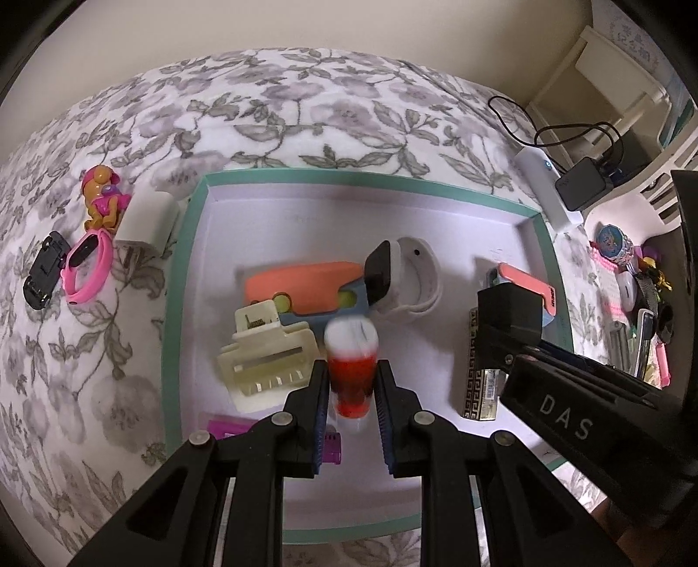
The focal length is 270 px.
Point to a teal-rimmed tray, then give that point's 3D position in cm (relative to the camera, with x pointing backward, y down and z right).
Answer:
(183, 271), at (-14.4, -1.8, -10.2)

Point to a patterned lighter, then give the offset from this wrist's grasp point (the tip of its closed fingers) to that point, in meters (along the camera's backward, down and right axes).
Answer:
(480, 384), offset (-0.028, 0.022, 0.089)

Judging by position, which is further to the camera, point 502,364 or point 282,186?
point 282,186

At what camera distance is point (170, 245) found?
0.552 feet

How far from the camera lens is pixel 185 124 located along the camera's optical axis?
197 millimetres

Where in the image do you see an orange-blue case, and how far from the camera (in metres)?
[305, 288], 0.151 metres

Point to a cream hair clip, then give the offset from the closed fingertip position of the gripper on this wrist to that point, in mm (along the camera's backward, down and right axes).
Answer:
(266,358), offset (5, -6, -40)

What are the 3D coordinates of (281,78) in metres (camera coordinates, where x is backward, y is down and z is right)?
(-0.240, -0.273, -0.082)

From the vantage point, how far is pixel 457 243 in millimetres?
205

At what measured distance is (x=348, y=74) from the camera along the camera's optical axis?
0.259 metres

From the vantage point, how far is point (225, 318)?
6.26 inches

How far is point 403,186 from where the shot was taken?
18.5 centimetres

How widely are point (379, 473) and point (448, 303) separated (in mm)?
129

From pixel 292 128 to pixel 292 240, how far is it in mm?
123

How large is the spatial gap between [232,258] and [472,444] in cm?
17.2

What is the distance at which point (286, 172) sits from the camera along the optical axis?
166 mm

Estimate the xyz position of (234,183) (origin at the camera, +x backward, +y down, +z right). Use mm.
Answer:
(-167, -83, -81)

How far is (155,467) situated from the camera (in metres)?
0.122

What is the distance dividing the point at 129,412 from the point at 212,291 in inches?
4.40

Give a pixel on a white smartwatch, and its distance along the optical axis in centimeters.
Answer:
(401,275), 14.9 centimeters

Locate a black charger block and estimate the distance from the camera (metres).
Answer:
[508,319], 0.132 metres

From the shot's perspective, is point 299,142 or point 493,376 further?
point 299,142

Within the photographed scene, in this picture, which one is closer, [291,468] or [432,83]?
[291,468]
